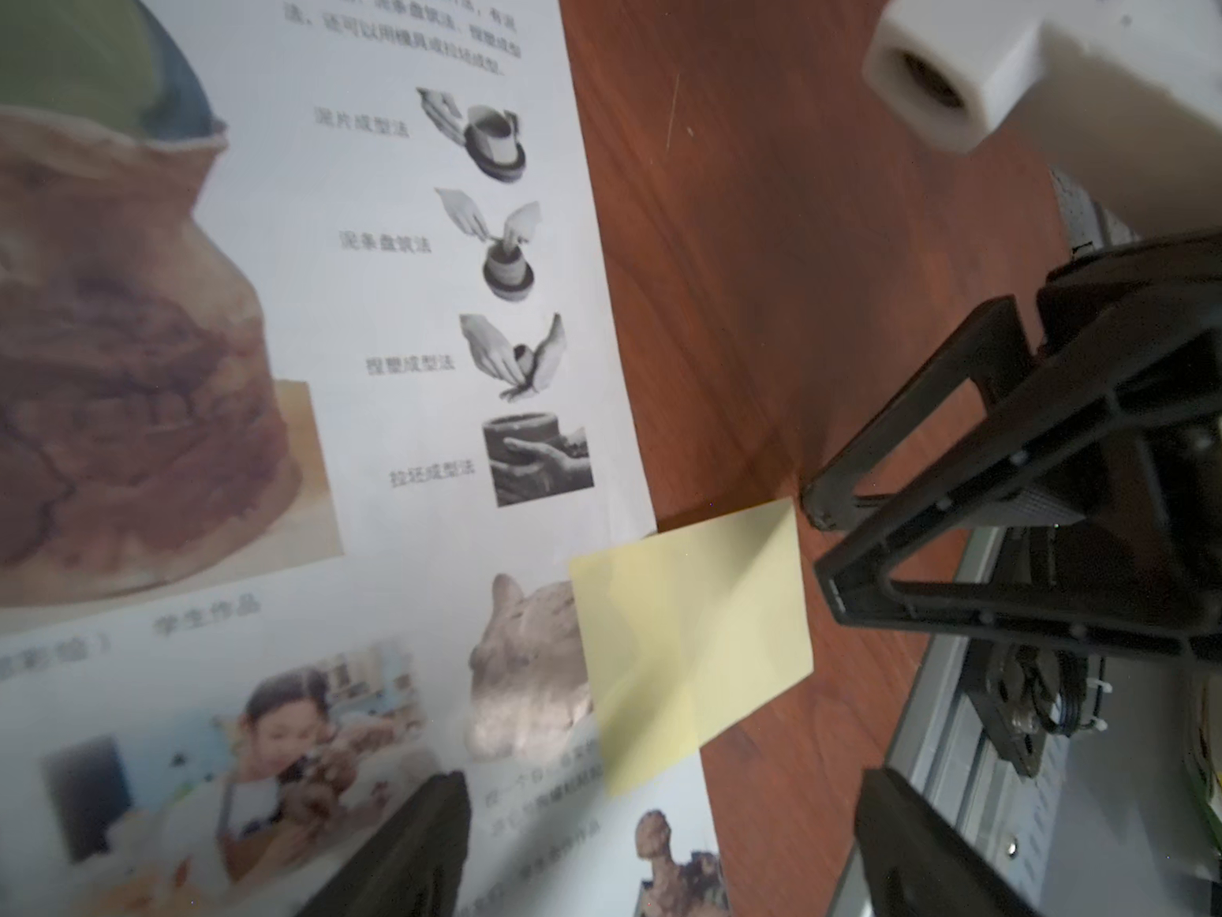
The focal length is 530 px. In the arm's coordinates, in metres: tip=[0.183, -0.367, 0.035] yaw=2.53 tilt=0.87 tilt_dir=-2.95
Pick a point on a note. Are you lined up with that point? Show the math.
Note: pixel (693, 646)
Spot straight below the gripper: (598, 738)
Offset right in the picture ≈ 0.027 m
Offset up in the picture ≈ 0.015 m
Picture right, in the arm's axes = (cos(yaw), sin(yaw)) = (cos(2.53), sin(2.53)) = (-0.819, 0.574)
Picture up, in the arm's axes = (-sin(yaw), cos(yaw)) = (-0.574, -0.819)
Move = offset right × picture right + offset up × picture up = 0.027 × (-0.819, 0.574) + 0.015 × (-0.574, -0.819) = (-0.031, 0.003) m
Target = tip + move = (0.183, -0.367) + (-0.031, 0.003) = (0.152, -0.364) m
Length of the move = √((-0.031)² + 0.003²) = 0.031 m
Lined up (within 0.02 m)? 0.031 ≥ 0.02, so no
